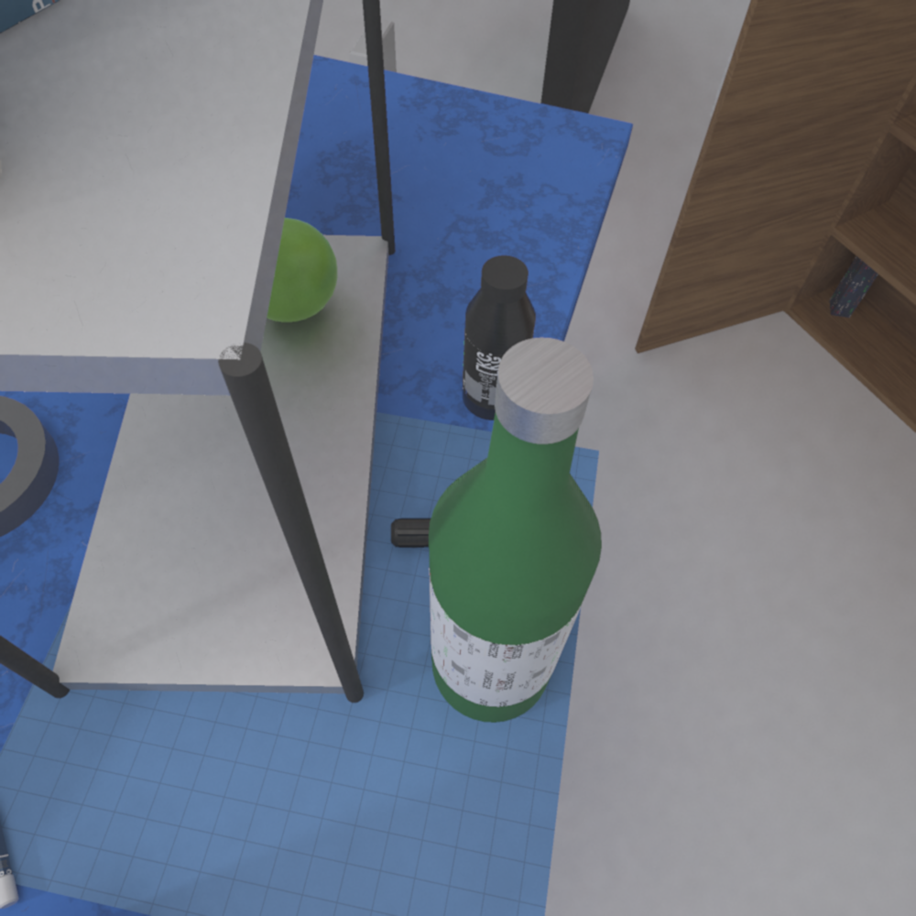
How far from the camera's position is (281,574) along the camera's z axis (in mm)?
515

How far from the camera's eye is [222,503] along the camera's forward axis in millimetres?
541

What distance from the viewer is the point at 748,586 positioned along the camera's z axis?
1386mm

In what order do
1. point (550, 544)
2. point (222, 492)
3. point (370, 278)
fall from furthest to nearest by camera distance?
point (370, 278) > point (222, 492) > point (550, 544)

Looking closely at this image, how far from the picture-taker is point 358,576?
0.515 meters

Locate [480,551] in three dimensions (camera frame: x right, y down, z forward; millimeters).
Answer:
(9, 37, 312)

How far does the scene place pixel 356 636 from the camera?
0.496 meters

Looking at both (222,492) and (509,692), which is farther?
(222,492)

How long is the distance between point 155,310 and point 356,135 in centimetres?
62.6

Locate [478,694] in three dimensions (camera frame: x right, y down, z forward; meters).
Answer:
(0.011, 0.131, 0.435)

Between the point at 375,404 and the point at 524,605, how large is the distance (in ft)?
0.983

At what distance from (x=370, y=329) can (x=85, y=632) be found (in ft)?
0.978

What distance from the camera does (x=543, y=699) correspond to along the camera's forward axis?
1.616 ft

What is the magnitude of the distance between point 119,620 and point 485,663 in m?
0.252

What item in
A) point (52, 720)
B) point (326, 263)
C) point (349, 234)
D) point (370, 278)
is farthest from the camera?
point (349, 234)

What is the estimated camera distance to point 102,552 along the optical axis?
1.706ft

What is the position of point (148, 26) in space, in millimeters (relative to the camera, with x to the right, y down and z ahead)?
(-112, -157, 286)

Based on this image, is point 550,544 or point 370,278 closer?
point 550,544

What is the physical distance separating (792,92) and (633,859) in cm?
116.9

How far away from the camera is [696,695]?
1.285m

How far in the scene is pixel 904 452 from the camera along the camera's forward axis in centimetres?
153.9

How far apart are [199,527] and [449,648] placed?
0.221m

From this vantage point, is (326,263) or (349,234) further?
(349,234)
